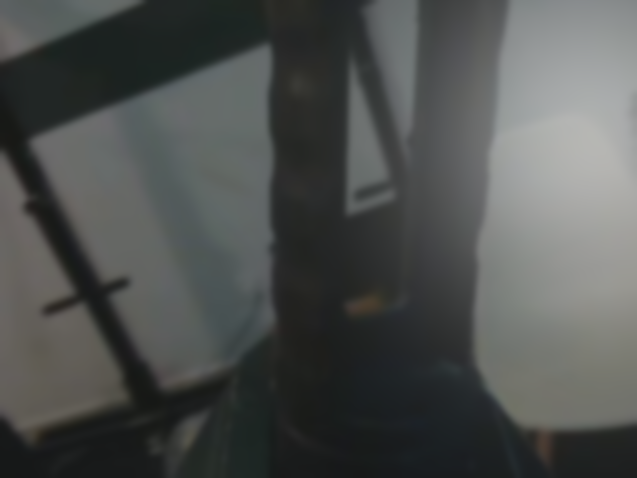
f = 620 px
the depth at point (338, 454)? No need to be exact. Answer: 0.07 metres
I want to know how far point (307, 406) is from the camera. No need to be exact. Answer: 0.07 metres
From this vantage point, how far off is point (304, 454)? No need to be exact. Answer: 0.07 metres
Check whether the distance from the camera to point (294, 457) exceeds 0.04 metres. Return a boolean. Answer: true
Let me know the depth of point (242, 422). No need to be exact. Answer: 0.07 metres
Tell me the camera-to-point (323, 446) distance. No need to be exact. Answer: 0.07 metres
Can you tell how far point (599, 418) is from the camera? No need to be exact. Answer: 0.91 metres
